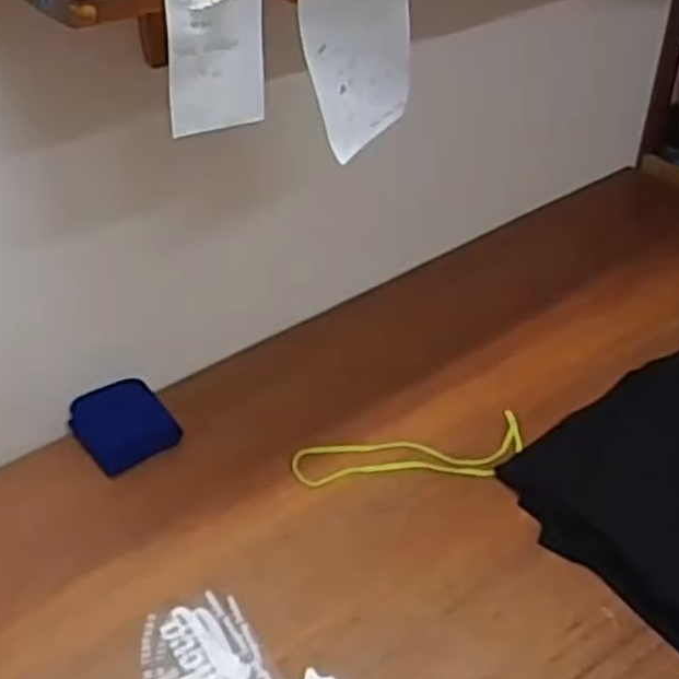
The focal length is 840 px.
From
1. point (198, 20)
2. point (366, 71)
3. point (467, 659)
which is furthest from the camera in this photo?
point (467, 659)

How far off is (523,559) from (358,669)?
0.232 meters

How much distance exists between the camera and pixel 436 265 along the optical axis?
1451 millimetres

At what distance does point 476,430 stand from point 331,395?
0.204 m

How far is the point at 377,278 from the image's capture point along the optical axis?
1.323 m

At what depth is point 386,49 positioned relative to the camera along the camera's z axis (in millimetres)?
712

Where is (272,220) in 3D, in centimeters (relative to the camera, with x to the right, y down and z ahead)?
(-9.1, -16.5, 114.5)

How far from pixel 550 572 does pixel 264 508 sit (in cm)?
35.0

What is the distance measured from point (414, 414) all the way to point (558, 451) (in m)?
0.290

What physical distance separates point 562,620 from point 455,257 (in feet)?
2.398

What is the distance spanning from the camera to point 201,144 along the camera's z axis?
1056 millimetres

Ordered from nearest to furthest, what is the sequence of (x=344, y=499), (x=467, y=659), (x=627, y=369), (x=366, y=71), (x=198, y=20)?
1. (x=198, y=20)
2. (x=366, y=71)
3. (x=467, y=659)
4. (x=344, y=499)
5. (x=627, y=369)

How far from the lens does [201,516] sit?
3.443 feet

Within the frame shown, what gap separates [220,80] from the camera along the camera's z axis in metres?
0.619

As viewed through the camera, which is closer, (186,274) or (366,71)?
(366,71)

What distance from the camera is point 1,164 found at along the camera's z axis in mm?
971

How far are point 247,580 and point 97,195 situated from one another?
1.624 feet

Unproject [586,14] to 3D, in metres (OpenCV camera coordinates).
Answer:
(0.482, -0.632, 1.566)

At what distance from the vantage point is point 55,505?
1.069 meters

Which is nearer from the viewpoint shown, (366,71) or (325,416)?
(366,71)

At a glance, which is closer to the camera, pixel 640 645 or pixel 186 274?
pixel 640 645

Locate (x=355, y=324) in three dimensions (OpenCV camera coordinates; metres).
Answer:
(0.026, -0.024, 1.264)

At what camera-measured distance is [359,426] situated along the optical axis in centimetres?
114.5
